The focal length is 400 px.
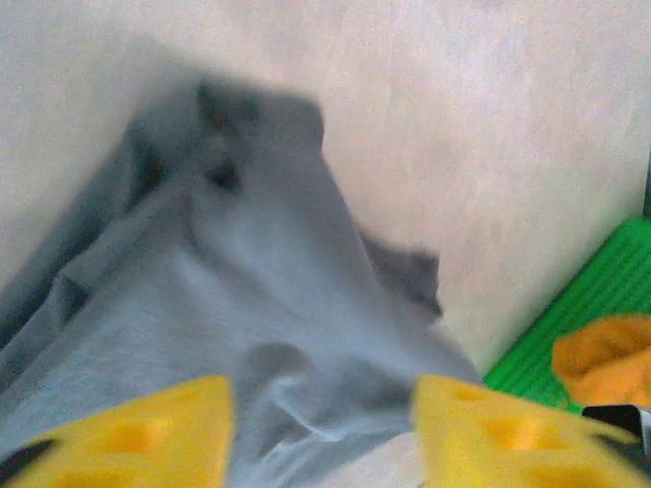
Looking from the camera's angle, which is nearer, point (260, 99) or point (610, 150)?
point (260, 99)

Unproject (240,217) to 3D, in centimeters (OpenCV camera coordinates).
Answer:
(-3.0, -1.1, 15.3)

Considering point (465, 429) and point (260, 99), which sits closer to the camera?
point (465, 429)

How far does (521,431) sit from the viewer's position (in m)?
0.071

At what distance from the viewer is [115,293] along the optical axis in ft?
0.478

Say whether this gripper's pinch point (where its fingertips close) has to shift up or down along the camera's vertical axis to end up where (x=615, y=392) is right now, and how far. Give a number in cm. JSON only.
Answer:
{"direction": "down", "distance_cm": 11.1}

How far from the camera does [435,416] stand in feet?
0.262

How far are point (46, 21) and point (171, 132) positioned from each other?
0.149 feet

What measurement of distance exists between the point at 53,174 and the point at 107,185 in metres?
0.016

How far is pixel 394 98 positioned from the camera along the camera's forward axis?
0.614 feet

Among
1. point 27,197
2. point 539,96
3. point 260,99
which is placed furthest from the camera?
point 539,96

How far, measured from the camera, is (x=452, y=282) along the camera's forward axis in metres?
0.319

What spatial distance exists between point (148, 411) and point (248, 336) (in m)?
0.119

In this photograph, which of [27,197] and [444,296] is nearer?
[27,197]

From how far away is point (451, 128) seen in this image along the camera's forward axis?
0.220m

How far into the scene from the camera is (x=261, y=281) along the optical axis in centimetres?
17.1

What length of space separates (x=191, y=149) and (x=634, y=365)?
17.34 inches

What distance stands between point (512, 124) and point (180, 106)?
0.668 ft

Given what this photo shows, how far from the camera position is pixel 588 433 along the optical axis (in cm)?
6.3

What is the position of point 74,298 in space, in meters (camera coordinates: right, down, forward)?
(-0.089, 0.019, 0.144)

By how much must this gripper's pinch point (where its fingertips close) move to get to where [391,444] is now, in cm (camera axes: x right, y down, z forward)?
(8.1, 19.4, 36.2)

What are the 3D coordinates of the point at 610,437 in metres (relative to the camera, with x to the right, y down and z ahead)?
(0.046, 0.031, 0.063)

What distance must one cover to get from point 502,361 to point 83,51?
523 mm

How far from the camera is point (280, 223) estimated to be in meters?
0.161

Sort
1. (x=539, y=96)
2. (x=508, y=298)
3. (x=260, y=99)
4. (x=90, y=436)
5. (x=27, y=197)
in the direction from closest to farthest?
(x=90, y=436)
(x=27, y=197)
(x=260, y=99)
(x=539, y=96)
(x=508, y=298)

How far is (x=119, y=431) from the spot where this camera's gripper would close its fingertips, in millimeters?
43

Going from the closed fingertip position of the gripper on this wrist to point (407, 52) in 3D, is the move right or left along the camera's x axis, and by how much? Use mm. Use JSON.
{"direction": "right", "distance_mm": 38}
